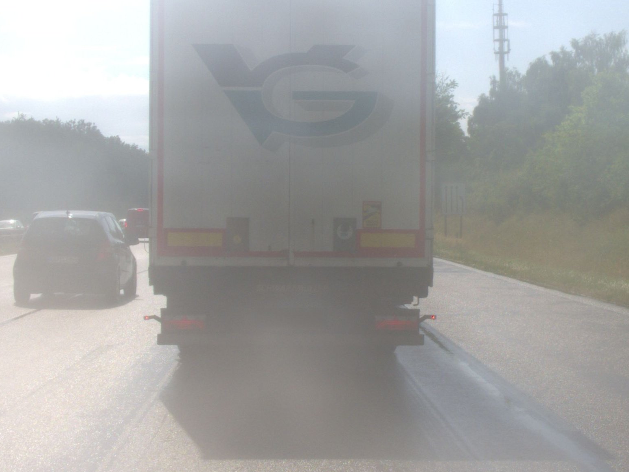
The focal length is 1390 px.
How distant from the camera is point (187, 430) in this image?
9973 millimetres

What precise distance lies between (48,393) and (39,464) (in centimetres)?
329

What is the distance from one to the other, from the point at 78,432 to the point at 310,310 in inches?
228

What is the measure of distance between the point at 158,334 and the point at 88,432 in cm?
245

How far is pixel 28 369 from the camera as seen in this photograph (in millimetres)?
13099

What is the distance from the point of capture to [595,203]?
68444mm

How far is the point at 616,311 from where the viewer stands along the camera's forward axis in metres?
22.5

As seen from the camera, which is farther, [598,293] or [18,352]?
[598,293]

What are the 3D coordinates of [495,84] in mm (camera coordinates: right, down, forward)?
(1564, -1298, 12065)

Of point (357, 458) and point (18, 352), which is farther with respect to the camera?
point (18, 352)

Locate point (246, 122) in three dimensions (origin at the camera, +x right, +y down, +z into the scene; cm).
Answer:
(-59, -99, 1225)

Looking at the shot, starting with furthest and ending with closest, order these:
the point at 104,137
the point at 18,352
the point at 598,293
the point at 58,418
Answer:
1. the point at 598,293
2. the point at 18,352
3. the point at 104,137
4. the point at 58,418

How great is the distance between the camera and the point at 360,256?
40.2ft

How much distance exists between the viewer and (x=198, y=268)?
40.5 ft

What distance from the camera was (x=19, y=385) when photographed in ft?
39.5

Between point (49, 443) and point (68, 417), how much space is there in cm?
148

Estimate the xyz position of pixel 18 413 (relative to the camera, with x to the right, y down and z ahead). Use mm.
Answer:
(-2230, 1331, 10490)

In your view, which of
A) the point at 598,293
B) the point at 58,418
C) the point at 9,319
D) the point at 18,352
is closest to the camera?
the point at 58,418

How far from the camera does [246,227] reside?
12.4 metres

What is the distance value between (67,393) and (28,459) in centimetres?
315

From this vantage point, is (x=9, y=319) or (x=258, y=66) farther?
(x=9, y=319)

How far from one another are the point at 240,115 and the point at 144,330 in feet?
6.71

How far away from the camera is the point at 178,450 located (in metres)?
8.94
